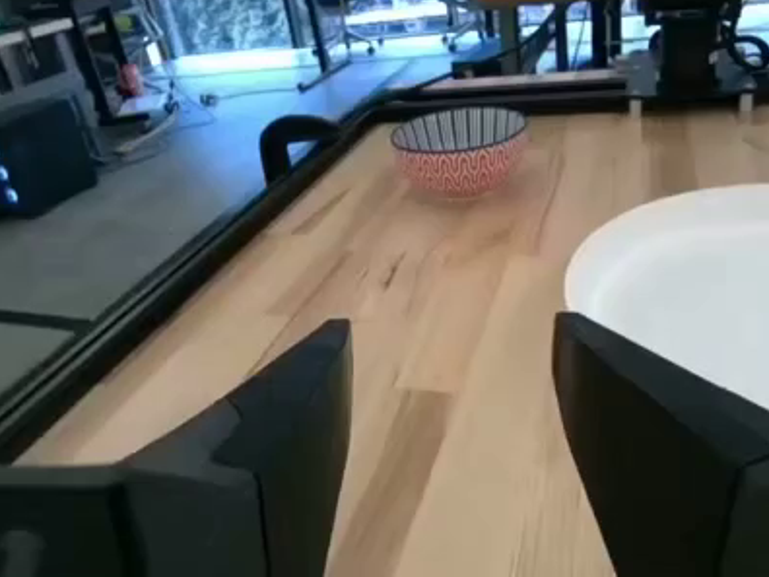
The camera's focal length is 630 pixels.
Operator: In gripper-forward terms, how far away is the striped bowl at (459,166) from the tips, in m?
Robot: 0.418 meters
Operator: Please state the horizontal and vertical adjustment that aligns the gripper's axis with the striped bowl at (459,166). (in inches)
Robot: right: 1.8 inches, down: 2.7 inches
